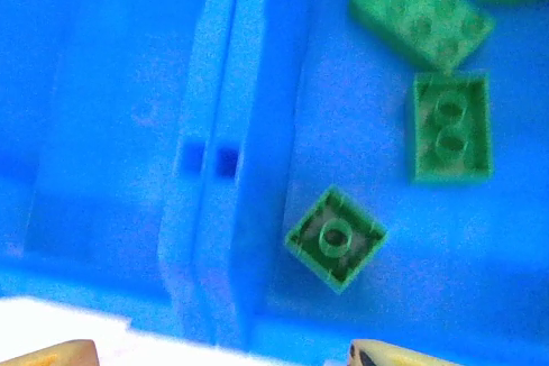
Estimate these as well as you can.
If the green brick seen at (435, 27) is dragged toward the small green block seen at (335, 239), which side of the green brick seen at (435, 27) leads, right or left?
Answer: left
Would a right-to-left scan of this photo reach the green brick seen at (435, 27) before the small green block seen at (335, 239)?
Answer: yes
